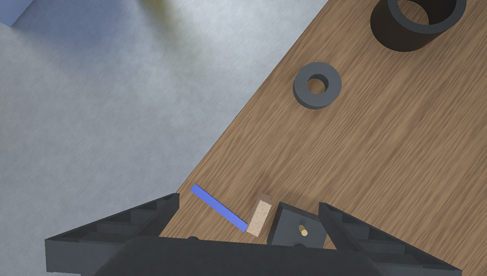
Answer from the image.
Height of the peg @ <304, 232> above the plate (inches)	0.8
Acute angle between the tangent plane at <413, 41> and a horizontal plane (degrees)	90
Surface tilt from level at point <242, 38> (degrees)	0
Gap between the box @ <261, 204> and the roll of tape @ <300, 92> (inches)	5.9
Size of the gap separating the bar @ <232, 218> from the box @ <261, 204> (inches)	0.4
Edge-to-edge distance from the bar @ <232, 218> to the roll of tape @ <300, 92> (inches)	7.9
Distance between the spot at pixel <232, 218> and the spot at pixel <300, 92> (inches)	8.6
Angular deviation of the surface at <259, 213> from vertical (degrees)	90
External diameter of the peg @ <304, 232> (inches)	0.3
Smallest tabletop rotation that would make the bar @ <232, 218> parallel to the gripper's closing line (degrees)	33
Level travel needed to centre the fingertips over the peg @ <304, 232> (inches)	3.3
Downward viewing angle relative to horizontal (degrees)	82
